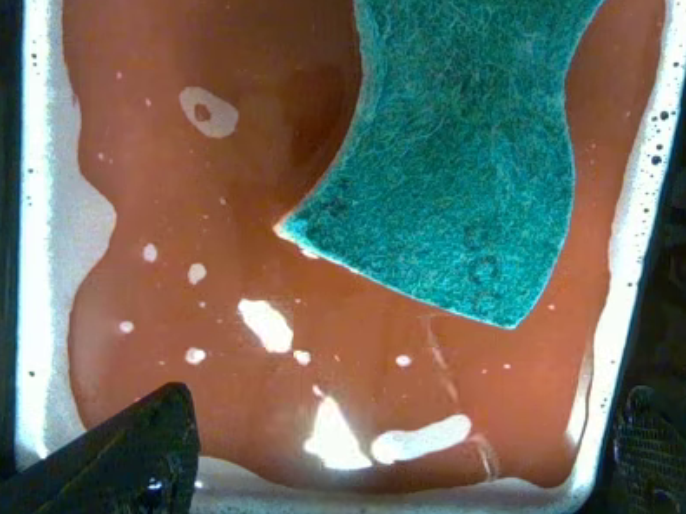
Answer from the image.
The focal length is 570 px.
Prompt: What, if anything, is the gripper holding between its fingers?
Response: The gripper does not appear to be holding anything between its fingers.

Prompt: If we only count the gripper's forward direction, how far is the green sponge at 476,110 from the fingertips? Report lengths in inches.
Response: 2.3 inches

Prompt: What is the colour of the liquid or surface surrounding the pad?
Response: It is reddish-brown.

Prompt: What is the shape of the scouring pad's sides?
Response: The pad's long sides are curved, narrowing inward towards a waist.

